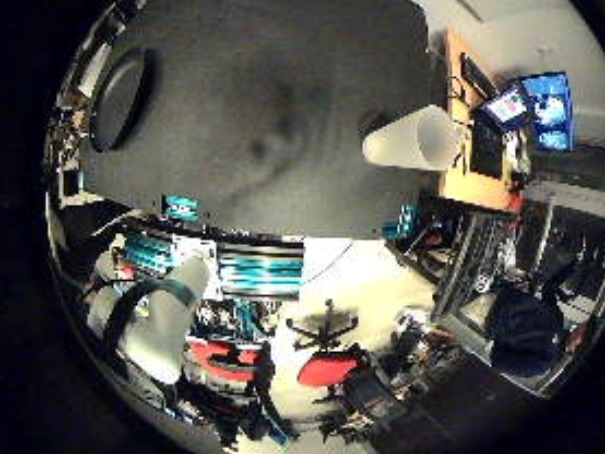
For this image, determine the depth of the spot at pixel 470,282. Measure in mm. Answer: Somewhere near 445 mm.
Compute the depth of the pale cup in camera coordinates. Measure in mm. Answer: Around 148 mm.
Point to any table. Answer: 285,64
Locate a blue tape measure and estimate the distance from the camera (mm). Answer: I don't see the blue tape measure anywhere in the frame.
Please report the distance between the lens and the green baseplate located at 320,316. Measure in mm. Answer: This photo doesn't show any green baseplate.
